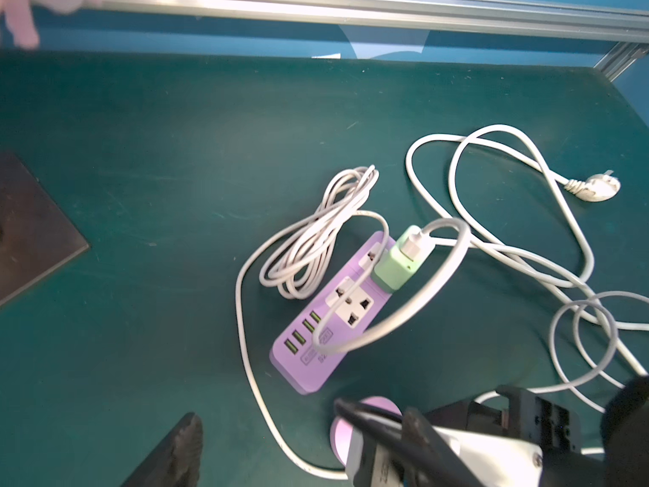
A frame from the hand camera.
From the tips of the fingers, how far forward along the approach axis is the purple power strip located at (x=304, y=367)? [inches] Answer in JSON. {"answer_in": 3.9}
